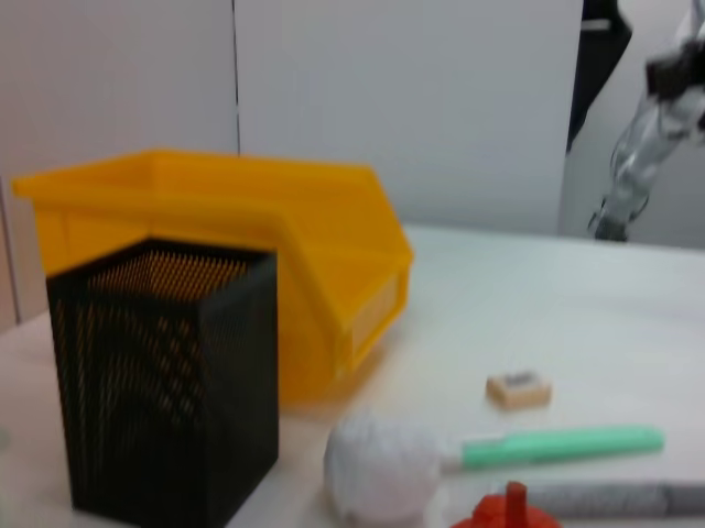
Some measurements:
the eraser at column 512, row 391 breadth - 2 cm
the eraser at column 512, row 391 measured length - 4 cm
